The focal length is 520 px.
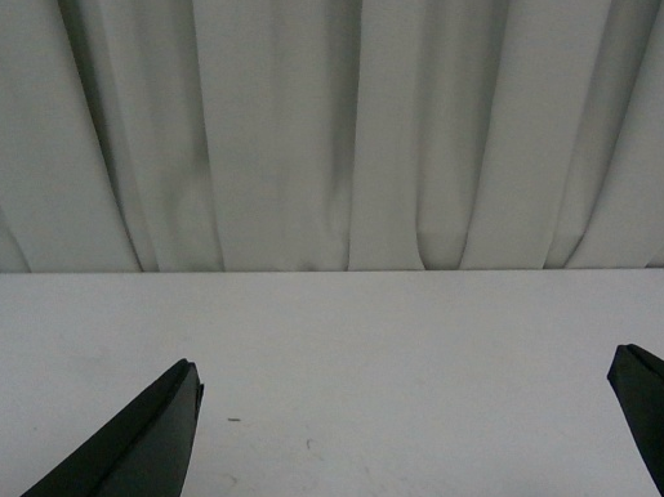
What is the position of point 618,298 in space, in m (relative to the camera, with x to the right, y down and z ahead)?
(0.314, 0.054, 0.553)

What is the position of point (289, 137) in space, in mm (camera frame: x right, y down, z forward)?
(-40, -107, 493)

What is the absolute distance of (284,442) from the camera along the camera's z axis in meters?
0.40

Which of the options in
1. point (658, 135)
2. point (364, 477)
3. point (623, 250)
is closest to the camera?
point (364, 477)

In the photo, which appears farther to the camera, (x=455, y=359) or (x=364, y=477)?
(x=455, y=359)

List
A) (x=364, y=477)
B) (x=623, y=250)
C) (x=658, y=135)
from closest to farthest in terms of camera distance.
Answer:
1. (x=364, y=477)
2. (x=658, y=135)
3. (x=623, y=250)

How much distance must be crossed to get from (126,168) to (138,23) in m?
0.15

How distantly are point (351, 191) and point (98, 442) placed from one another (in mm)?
465

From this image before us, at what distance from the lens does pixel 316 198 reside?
1.757 ft

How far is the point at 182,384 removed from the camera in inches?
3.64

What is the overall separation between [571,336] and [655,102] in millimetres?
230

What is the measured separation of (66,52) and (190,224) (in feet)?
0.67

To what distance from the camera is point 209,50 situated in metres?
0.44

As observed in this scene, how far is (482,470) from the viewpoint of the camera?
37.5cm

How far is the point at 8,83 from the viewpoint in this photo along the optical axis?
18.37 inches

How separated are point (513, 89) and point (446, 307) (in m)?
0.23

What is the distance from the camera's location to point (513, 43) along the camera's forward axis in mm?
424

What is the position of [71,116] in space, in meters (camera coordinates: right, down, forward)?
(-0.247, -0.126, 0.489)

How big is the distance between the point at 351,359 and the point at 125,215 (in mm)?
299

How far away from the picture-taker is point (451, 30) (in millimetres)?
438

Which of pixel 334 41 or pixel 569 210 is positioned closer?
pixel 334 41

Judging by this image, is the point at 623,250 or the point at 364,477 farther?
the point at 623,250

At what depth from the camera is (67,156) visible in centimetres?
51.4
